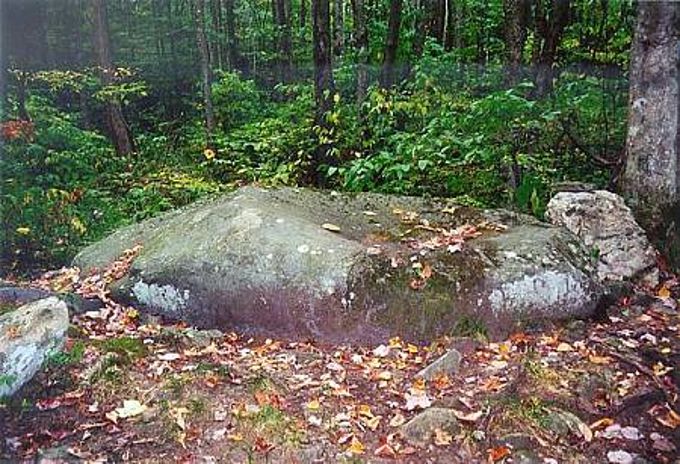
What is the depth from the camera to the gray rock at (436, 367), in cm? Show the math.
Opposite edges: (418, 379), (457, 350)
Real span parallel to the image plane ≈ 33.6 cm
Apparent span = √((457 - 418)² + (379 - 350)²) = 49 px
Focal length ≈ 600 px
Depth = focal length · real span / apparent span = 600 · 33.6 / 49 = 411.4 cm
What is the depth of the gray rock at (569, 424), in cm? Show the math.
Opposite edges: (545, 417), (588, 428)
Real span parallel to the image plane ≈ 26.3 cm
Apparent span = √((588 - 545)² + (428 - 417)²) = 44 px
Depth = focal length · real span / apparent span = 600 · 26.3 / 44 = 358.6 cm
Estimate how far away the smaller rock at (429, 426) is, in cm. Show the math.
Opposite edges: (401, 435), (456, 416)
Real span parallel to the image plane ≈ 34.6 cm
Apparent span = √((456 - 401)² + (435 - 416)²) = 58 px
Depth = focal length · real span / apparent span = 600 · 34.6 / 58 = 357.9 cm
